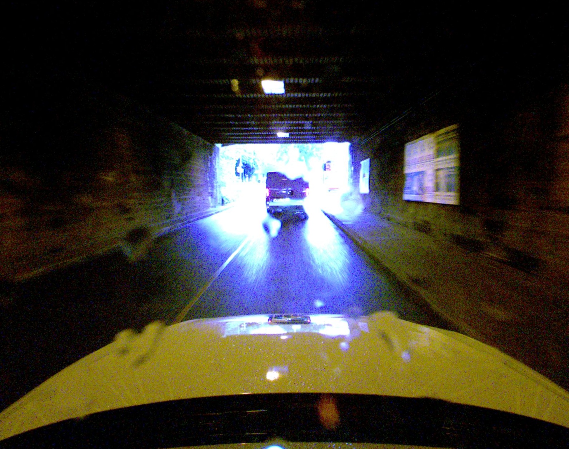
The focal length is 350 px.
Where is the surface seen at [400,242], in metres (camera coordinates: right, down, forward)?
(2.72, 0.40, 8.21)

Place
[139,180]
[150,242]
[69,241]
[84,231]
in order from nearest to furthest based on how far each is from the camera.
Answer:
[69,241] → [84,231] → [150,242] → [139,180]

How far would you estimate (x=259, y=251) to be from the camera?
27.2ft

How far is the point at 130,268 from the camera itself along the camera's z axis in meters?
6.74

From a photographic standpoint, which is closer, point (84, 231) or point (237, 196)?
point (84, 231)

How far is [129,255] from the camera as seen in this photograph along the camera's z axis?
803 centimetres

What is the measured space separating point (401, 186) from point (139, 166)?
8.75 m

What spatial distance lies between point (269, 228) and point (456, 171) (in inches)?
263

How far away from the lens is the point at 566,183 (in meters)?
4.53

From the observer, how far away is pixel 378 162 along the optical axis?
14.8 meters

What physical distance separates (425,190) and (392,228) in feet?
5.66

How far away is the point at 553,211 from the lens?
476cm

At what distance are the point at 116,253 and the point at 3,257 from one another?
2.42 m

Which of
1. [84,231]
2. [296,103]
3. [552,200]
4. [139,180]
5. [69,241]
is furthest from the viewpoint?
[296,103]

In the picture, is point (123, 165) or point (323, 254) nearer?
point (323, 254)

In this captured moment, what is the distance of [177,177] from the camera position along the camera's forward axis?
1494cm

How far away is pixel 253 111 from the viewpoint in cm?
1369

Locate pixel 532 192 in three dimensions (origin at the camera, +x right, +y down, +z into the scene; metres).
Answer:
(3.74, -0.49, 5.18)

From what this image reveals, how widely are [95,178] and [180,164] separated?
697 centimetres

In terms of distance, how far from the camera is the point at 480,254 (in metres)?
6.59

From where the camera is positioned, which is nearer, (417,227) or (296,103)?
(417,227)

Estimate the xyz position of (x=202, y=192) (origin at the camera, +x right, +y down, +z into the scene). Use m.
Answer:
(-4.50, -1.81, 19.01)

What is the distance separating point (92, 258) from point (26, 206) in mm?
1689
